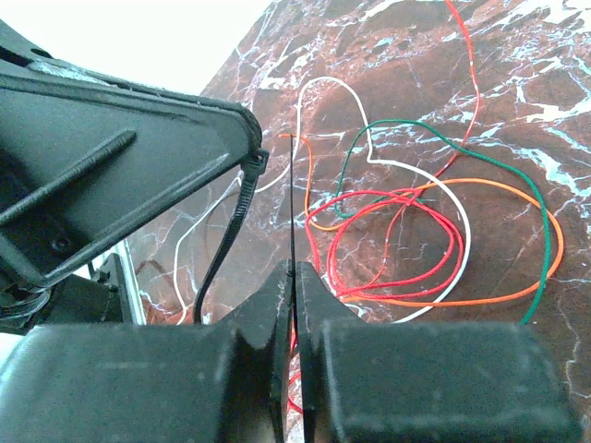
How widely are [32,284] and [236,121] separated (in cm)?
8.4

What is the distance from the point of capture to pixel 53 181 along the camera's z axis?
0.352ft

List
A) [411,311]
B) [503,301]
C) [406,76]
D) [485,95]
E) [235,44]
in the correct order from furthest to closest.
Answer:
1. [235,44]
2. [406,76]
3. [485,95]
4. [411,311]
5. [503,301]

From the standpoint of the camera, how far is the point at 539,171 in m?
0.19

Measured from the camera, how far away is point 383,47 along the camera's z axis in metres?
0.33

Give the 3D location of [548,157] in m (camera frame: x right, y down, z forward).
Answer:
(0.130, -0.035, 0.186)

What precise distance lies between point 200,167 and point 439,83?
0.22 metres

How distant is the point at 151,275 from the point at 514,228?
363mm

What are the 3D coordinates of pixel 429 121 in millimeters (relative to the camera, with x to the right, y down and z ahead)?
(91, -71, 250)

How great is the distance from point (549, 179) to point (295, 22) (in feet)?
1.37

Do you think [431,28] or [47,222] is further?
[431,28]

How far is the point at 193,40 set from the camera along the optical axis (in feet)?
1.95

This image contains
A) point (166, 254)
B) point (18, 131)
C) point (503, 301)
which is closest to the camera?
point (18, 131)

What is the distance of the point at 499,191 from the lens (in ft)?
0.64

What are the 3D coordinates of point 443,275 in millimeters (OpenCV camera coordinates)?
(78, 27, 193)

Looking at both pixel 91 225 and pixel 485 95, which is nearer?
pixel 91 225

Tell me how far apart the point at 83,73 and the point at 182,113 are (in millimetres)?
42

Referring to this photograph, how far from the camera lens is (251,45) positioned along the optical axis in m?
0.56

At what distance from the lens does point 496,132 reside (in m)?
0.21

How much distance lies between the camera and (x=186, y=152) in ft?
0.35

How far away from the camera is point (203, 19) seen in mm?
587

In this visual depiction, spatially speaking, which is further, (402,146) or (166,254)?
(166,254)

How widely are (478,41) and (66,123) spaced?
26.8cm
